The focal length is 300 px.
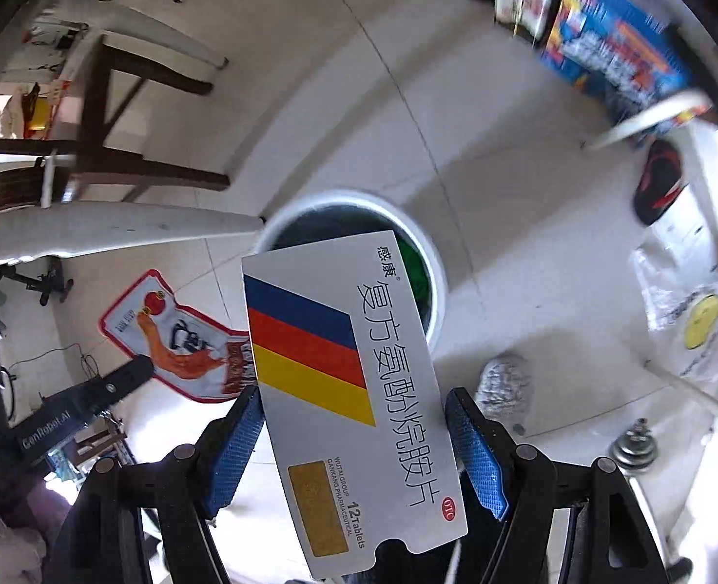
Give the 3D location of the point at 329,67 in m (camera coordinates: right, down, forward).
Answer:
(-0.066, -0.525, 0.554)

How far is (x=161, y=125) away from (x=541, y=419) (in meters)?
1.379

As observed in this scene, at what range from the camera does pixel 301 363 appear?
0.115 meters

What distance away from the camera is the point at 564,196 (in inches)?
17.77

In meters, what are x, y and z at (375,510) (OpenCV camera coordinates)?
(0.007, 0.086, 0.096)

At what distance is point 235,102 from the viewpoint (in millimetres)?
642

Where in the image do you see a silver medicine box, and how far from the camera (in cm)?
(352, 395), 11.4 cm

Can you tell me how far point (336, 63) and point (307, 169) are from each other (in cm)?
27.8

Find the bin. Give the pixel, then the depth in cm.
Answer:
(430, 253), 29.5 cm

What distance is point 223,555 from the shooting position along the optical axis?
1.074m

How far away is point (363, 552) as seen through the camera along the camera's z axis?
0.087m

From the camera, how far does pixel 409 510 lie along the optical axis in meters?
0.098

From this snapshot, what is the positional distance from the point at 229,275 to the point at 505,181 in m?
0.658

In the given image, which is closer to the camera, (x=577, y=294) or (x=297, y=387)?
(x=297, y=387)

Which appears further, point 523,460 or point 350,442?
point 350,442

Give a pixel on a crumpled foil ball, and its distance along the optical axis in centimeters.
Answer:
(503, 380), 48.2 centimeters

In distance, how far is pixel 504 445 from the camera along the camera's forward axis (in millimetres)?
74

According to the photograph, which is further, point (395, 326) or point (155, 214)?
point (155, 214)

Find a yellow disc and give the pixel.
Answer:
(698, 317)

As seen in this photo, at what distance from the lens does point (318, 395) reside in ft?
0.367

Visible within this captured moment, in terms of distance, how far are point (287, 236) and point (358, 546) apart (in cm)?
34.3
